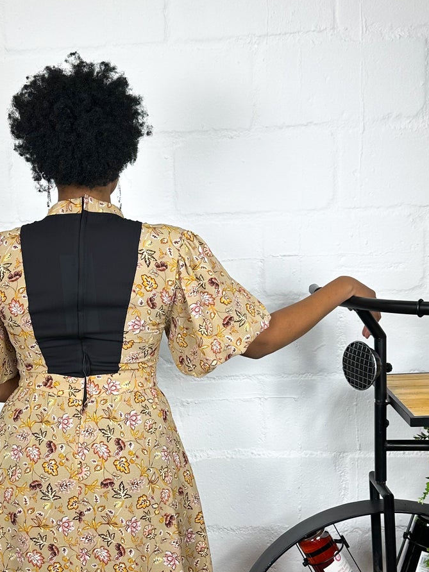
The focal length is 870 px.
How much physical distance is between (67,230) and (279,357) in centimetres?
73

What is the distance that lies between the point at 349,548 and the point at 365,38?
1133 millimetres

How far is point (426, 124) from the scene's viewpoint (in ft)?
6.39

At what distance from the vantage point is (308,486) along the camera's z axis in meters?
2.03

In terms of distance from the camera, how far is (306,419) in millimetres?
2013

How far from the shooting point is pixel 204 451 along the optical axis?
79.3 inches

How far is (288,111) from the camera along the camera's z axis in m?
1.94

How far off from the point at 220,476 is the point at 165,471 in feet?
1.89

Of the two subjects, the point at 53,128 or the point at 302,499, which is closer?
the point at 53,128

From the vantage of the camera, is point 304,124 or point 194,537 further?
point 304,124

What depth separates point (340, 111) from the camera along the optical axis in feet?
6.36

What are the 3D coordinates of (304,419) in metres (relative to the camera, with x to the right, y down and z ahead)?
(0.21, 0.31, 2.01)

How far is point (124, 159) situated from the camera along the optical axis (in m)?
1.47

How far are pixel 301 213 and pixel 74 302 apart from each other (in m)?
0.71

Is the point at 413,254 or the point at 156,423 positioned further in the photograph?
the point at 413,254

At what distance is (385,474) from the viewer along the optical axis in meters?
1.72

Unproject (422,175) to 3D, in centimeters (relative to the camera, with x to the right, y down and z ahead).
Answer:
(45, -24, 196)

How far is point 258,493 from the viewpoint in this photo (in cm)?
203

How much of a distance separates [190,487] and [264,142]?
0.79m

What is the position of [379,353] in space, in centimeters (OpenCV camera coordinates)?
(29, 12, 157)

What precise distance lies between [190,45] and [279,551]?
3.54 ft
